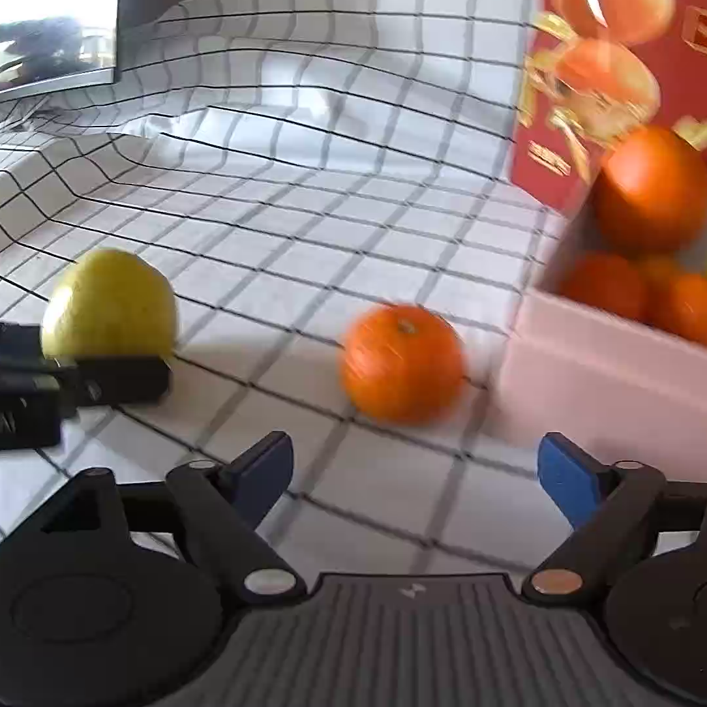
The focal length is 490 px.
Horizontally in the image, the big orange at (402, 372) is, relative to the pink box at (627, 389), to the left.
To place the lemon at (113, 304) at the pink box at (627, 389), the robot would have to move it horizontally to the right in the image.
